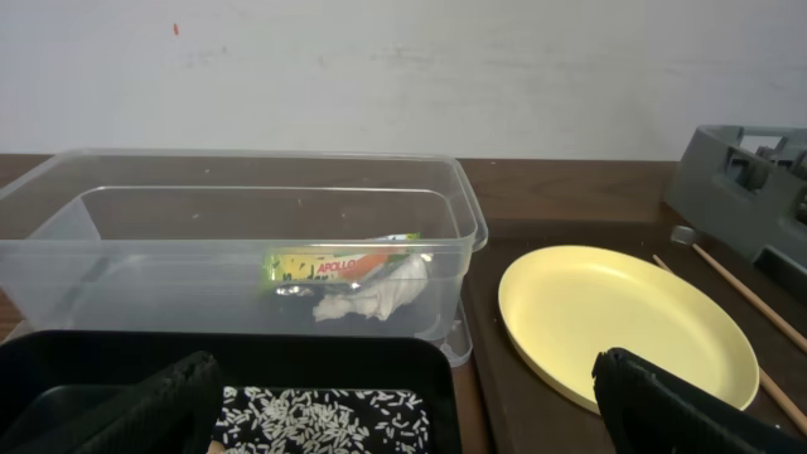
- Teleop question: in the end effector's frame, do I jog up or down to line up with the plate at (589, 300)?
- Move down.
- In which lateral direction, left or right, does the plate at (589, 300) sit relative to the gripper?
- Hmm, right.
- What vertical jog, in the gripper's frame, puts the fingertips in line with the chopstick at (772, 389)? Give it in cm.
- It's 15.8 cm down in the gripper's frame.
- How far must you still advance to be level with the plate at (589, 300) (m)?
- 0.223 m from the fingertips.
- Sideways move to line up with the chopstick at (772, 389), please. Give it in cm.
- It comes to 26.0 cm to the right.
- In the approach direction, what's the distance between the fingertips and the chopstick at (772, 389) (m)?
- The chopstick at (772, 389): 0.138 m.
